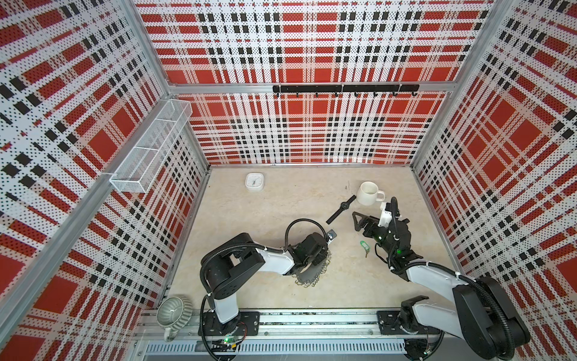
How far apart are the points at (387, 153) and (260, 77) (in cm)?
77.8
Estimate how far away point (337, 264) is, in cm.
88.4
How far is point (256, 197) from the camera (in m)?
1.105
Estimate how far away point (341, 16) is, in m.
0.750
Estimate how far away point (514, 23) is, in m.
0.696
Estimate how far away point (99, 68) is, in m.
0.634
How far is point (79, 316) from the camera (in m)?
0.561
